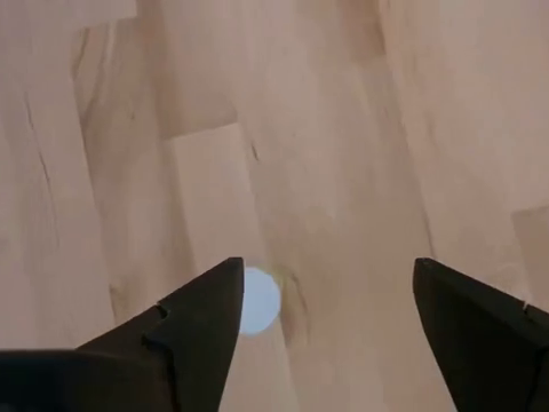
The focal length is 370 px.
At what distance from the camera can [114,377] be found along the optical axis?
46mm

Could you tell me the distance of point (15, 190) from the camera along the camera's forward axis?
0.753 feet

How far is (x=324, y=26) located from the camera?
0.717ft

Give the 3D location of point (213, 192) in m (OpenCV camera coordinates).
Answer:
(-0.034, -0.007, 0.218)

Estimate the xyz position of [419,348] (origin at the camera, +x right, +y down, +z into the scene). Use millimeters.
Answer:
(80, 79, 201)

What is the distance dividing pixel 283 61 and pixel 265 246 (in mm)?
108

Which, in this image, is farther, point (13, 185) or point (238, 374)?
point (13, 185)

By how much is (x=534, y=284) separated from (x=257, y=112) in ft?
0.60

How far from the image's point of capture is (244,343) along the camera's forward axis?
0.21m

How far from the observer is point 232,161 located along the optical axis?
0.715ft

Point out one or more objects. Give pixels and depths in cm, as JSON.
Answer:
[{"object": "bottle cap", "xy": [259, 300], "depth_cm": 15.1}]

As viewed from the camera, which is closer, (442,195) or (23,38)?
(442,195)

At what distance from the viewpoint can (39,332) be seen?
22.1cm

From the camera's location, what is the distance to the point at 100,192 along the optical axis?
0.735 feet

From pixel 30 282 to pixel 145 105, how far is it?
4.79 inches

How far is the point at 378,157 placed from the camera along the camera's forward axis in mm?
211

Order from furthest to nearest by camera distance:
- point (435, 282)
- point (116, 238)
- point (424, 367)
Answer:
1. point (116, 238)
2. point (424, 367)
3. point (435, 282)

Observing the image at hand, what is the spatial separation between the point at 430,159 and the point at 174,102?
0.15m
